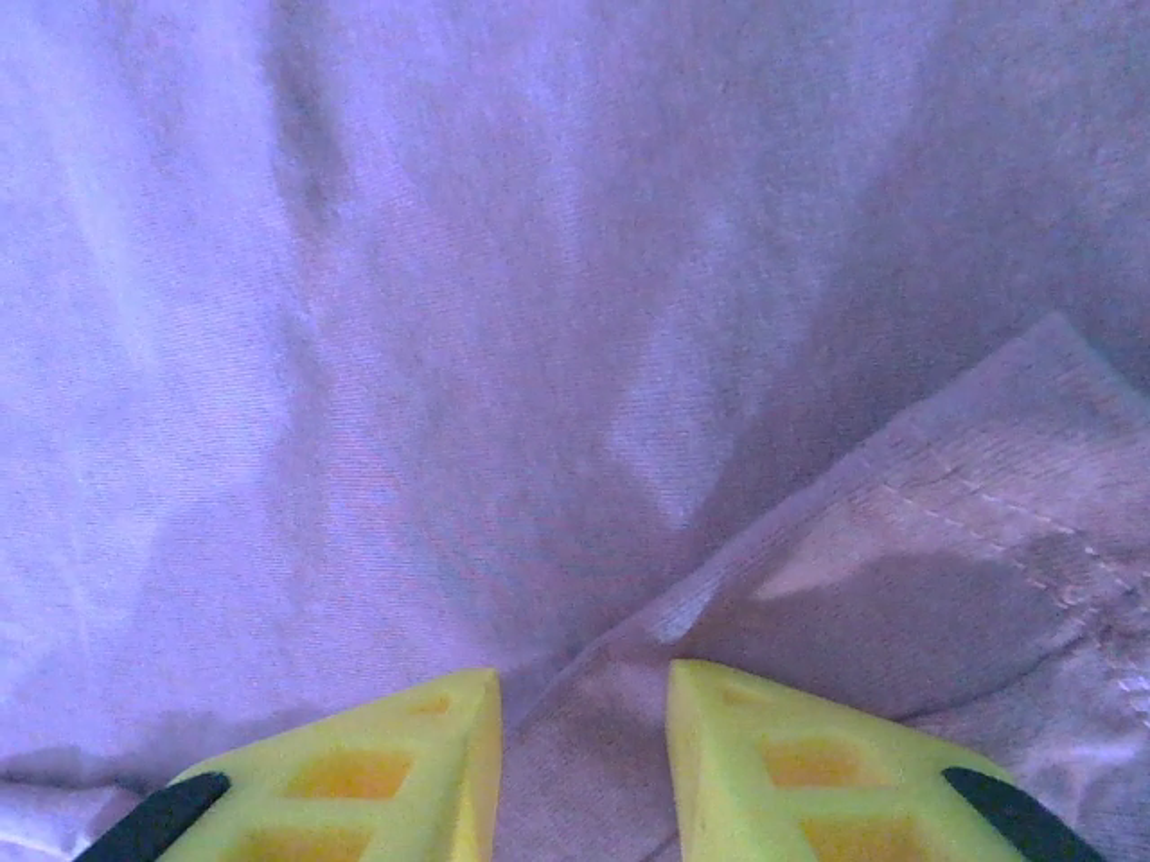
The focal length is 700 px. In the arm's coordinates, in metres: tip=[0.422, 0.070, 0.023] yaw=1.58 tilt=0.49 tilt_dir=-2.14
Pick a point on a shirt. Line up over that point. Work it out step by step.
Shirt: at (845, 505)
Where the gripper would land: (605, 671)
Error right in the image ≈ 0.030 m
Error up in the image ≈ 0.028 m
Image right, in the arm's axes = (cos(yaw), sin(yaw)) = (cos(1.58), sin(1.58)) = (-0.009, 1.000)
Image up, in the arm's axes = (-sin(yaw), cos(yaw)) = (-1.000, -0.009)
Move = error right * image right + error up * image up = 0.030 * (-0.009, 1.000) + 0.028 * (-1.000, -0.009) = (-0.028, 0.030) m
Goal = tip + move = (0.422, 0.070) + (-0.028, 0.030) = (0.394, 0.100) m
Distance to move = sqrt((-0.028)^2 + 0.030^2) = 0.041 m
Lined up to begin with (within 0.02 m)? 0.041 >= 0.02, so no
